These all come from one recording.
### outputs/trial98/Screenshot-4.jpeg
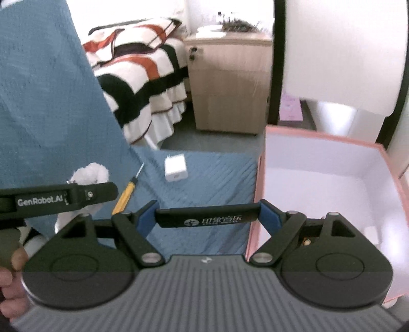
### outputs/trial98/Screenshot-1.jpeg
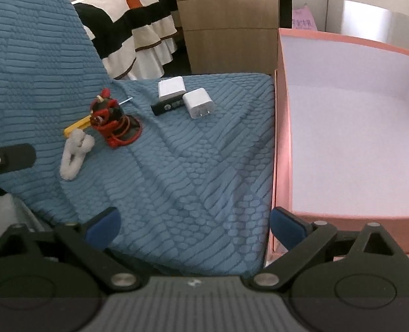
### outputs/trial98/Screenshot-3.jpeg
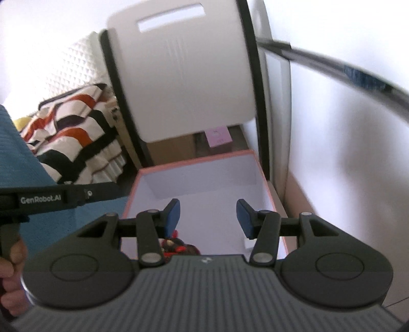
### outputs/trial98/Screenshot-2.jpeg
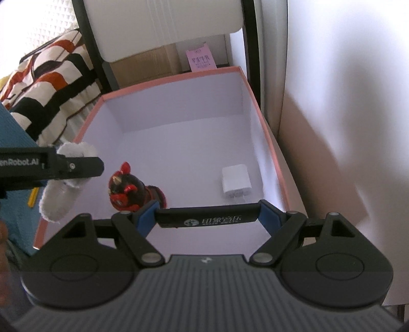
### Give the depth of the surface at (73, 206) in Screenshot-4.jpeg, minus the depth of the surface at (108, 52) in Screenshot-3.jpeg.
-24.0 cm.

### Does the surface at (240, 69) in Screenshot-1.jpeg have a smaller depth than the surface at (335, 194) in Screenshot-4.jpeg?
No.

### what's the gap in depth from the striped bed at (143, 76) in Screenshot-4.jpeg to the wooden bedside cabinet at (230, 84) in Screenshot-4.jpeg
25.8 cm.

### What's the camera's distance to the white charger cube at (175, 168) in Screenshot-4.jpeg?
44.1 cm.

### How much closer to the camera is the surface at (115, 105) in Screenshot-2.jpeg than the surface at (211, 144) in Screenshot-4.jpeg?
75.0 cm.

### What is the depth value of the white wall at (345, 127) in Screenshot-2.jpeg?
16.6 cm.

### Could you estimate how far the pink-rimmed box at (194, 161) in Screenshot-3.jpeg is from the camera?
49.4 cm.

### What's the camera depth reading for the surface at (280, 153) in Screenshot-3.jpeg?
42.2 cm.

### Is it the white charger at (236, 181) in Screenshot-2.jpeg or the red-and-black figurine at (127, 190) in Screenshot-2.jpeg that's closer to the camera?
The red-and-black figurine.

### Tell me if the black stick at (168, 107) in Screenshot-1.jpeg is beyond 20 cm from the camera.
Yes.

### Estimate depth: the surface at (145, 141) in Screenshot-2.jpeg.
41.5 cm.

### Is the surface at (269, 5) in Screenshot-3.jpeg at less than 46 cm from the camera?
Yes.

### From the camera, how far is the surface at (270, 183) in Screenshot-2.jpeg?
22.3 cm.

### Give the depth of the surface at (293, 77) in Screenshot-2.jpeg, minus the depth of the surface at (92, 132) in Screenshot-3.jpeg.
-63.5 cm.

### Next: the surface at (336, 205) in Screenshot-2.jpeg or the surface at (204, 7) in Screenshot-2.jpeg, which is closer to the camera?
The surface at (336, 205) in Screenshot-2.jpeg.

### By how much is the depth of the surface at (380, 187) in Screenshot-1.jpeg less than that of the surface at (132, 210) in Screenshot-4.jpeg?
11.1 cm.

